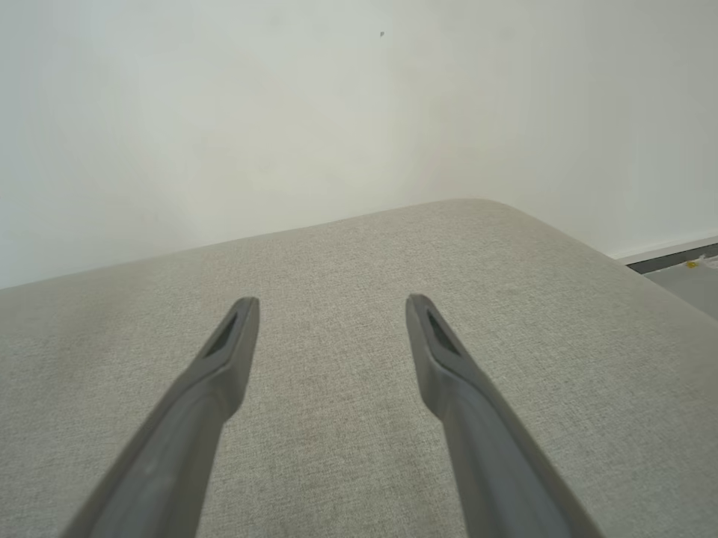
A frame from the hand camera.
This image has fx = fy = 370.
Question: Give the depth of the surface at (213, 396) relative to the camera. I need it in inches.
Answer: I'd estimate 3.1in.

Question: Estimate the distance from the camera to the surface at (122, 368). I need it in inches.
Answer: It's roughly 9.6in from the lens.

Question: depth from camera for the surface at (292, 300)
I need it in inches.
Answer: It's 11.8in away.

